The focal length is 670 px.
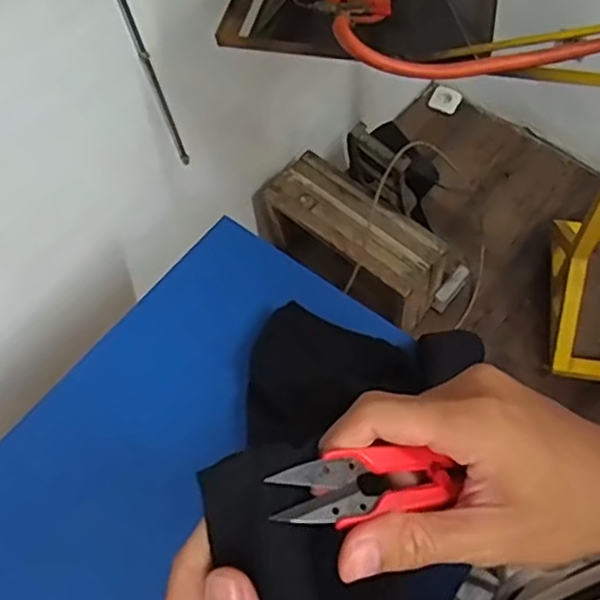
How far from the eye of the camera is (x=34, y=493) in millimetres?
885

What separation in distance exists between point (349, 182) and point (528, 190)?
732 mm

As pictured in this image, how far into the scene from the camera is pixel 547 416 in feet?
0.89

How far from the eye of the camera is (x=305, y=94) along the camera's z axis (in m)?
1.52

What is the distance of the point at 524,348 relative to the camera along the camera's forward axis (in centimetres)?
158.0

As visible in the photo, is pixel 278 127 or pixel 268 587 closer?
pixel 268 587

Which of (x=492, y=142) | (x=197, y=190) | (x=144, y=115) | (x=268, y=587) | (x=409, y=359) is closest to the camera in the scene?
(x=268, y=587)

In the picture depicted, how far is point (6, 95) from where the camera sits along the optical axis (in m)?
1.00

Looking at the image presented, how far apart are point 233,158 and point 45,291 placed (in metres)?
0.48

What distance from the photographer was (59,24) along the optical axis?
3.143 ft

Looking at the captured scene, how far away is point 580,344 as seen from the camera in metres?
1.48

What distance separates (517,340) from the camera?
62.57 inches

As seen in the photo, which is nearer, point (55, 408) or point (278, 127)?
point (55, 408)

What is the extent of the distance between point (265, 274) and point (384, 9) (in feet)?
1.21

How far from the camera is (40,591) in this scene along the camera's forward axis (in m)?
0.83

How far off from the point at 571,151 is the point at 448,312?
598mm

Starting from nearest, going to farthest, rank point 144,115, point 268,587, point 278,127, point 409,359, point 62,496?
point 268,587 < point 409,359 < point 62,496 < point 144,115 < point 278,127

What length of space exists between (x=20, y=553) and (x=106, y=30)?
28.29 inches

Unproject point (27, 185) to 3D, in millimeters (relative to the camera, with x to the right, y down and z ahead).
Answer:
(-444, -190, 1119)

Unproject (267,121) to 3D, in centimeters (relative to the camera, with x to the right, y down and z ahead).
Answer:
(-7.1, -40.2, 147.4)

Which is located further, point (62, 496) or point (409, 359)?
point (62, 496)

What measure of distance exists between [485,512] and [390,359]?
19.03 inches

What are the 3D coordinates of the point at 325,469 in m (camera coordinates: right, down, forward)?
(0.011, 0.065, 0.266)
